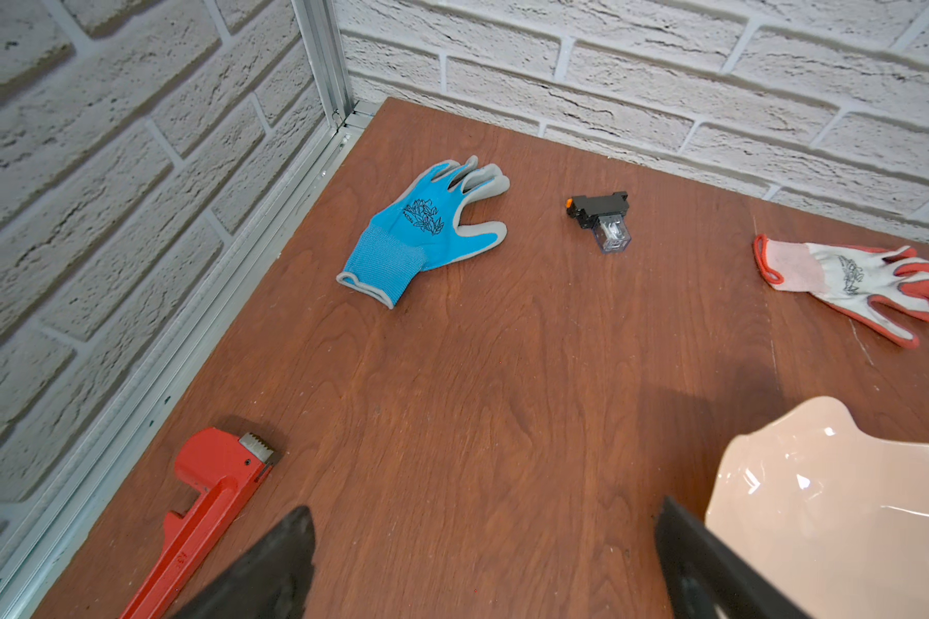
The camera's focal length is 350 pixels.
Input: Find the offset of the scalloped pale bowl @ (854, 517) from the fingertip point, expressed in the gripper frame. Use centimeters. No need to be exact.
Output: 30 to the right, 17 down, 12 forward
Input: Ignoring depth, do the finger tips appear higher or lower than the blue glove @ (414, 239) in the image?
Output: lower
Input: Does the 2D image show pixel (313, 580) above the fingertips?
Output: no
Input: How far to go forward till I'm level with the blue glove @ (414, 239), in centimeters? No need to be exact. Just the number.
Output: 30
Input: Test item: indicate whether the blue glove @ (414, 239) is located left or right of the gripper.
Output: left
